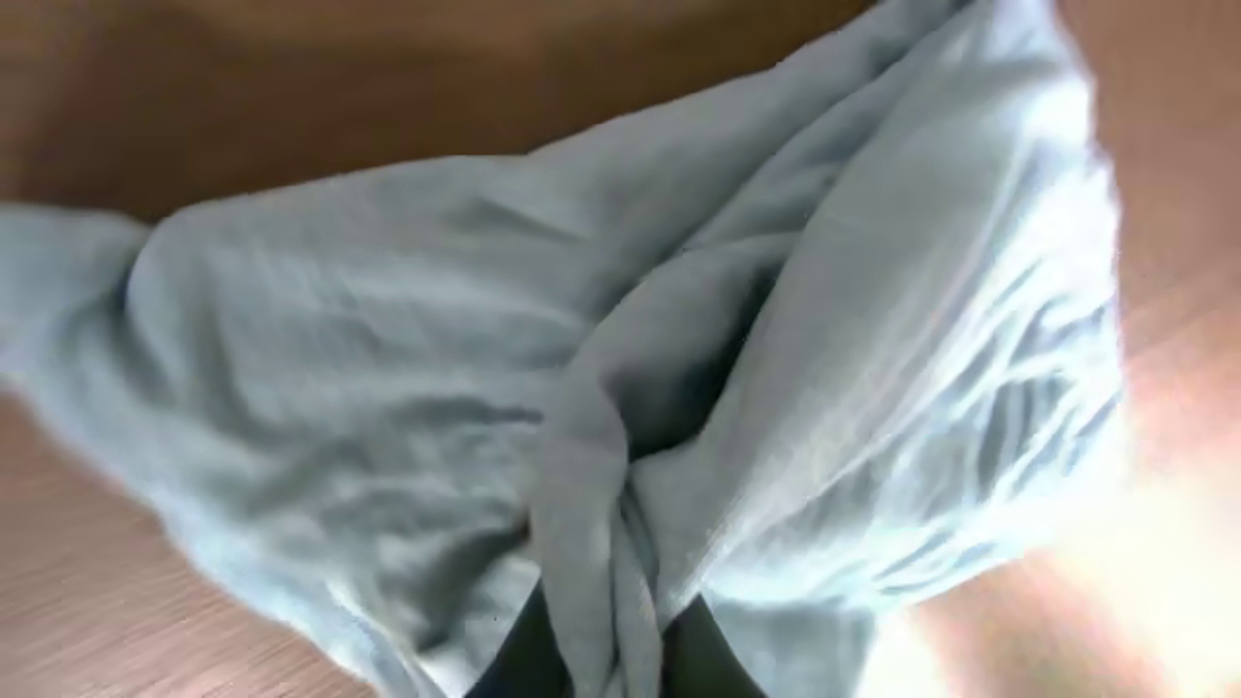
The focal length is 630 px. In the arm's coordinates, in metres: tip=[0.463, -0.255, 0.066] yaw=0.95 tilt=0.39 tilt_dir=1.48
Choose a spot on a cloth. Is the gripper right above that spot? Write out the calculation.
Cloth: pixel (673, 359)
Where the gripper would land: (554, 463)
Error right in the image: about 0.026 m
Error up in the image: about 0.021 m
Image right, in the arm's axes = (cos(yaw), sin(yaw)) = (cos(0.95), sin(0.95)) = (0.582, 0.813)
Image up, in the arm's axes = (-sin(yaw), cos(yaw)) = (-0.813, 0.582)
Move = error right * image right + error up * image up = 0.026 * (0.582, 0.813) + 0.021 * (-0.813, 0.582) = (-0.002, 0.033) m
Goal = tip + move = (0.463, -0.255) + (-0.002, 0.033) = (0.461, -0.222) m
Length of the move = sqrt((-0.002)^2 + 0.033^2) = 0.033 m
Lined up (within 0.02 m)? 0.033 >= 0.02, so no
